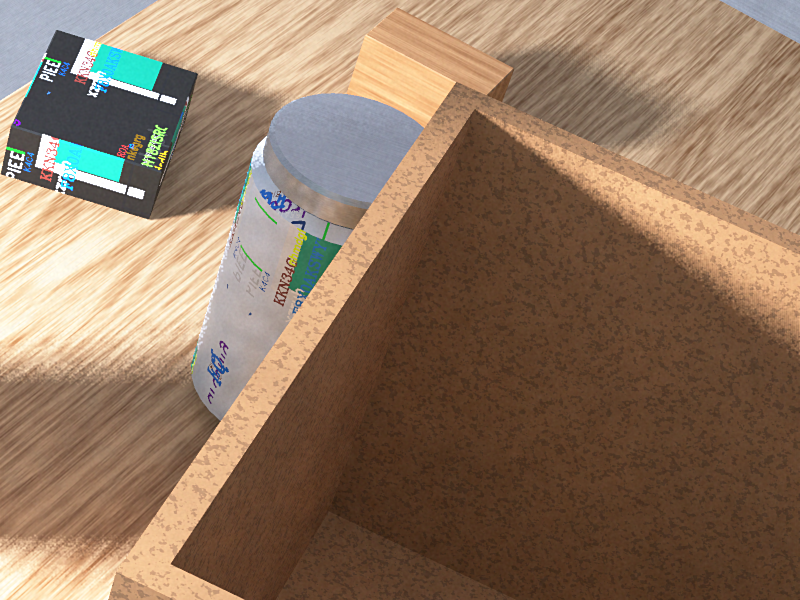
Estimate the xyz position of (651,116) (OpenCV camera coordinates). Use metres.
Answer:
(0.139, -0.101, 1.351)

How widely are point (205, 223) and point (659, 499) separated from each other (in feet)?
0.985

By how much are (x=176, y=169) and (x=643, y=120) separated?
0.287 metres

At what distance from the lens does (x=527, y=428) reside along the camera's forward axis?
0.981 metres

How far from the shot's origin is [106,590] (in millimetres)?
977

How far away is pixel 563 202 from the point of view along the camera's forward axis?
36.11 inches

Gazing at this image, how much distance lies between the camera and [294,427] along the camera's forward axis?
2.682ft

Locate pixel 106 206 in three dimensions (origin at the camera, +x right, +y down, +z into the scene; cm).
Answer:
(-13.9, -4.4, 116.0)

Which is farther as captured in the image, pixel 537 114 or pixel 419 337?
pixel 537 114

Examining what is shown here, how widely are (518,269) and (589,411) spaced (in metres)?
0.068

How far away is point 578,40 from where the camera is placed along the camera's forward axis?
54.75 inches

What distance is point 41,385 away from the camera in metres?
1.056

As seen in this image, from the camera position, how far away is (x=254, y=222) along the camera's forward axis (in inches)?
39.60

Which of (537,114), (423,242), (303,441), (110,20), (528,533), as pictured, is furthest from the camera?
(110,20)

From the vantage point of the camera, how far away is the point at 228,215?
3.877 feet

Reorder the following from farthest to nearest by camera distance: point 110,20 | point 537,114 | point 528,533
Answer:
point 110,20, point 537,114, point 528,533

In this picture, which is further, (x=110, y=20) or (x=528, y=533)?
(x=110, y=20)

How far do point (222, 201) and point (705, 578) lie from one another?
13.00 inches

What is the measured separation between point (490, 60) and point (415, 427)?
0.314 metres

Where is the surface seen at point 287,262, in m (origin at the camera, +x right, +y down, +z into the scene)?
(-0.046, -0.015, 1.000)

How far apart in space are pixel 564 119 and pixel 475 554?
1.203ft

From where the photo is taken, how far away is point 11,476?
1011mm
